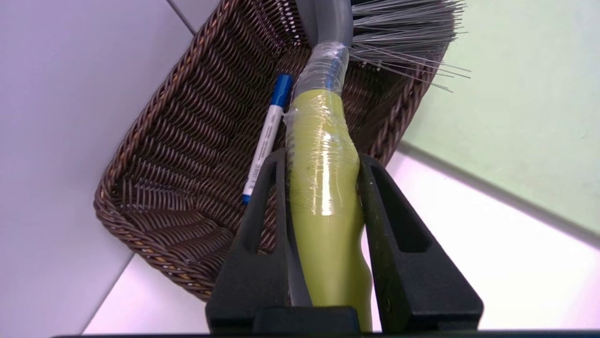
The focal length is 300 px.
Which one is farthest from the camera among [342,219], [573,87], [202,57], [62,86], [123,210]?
[573,87]

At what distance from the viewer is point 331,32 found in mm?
141

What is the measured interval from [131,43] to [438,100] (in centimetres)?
29.7

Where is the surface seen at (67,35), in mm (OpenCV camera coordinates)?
(-151, -88, 195)

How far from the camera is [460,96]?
0.322 metres

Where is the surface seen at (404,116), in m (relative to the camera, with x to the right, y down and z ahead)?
(0.079, -0.041, 0.226)

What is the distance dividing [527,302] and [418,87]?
0.707 ft

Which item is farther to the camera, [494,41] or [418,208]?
[494,41]

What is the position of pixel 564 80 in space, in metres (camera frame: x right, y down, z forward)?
(0.269, -0.092, 0.304)

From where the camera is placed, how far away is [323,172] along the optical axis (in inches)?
4.26

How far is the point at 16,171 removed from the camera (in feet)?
0.667

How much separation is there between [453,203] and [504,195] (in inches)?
1.85

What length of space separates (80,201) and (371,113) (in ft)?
0.904

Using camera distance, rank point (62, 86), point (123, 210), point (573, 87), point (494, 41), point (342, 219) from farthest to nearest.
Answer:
point (494, 41) → point (573, 87) → point (123, 210) → point (62, 86) → point (342, 219)

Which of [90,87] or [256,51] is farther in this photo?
[256,51]

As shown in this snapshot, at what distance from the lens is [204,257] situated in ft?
0.824

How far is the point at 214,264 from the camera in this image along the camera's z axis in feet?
0.812

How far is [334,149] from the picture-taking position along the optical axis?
11.1 centimetres

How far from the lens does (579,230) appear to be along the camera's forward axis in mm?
271

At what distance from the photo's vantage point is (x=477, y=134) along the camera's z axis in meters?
0.309

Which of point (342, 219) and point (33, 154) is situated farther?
point (33, 154)

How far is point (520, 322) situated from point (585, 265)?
76mm

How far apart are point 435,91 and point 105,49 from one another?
1.019 ft
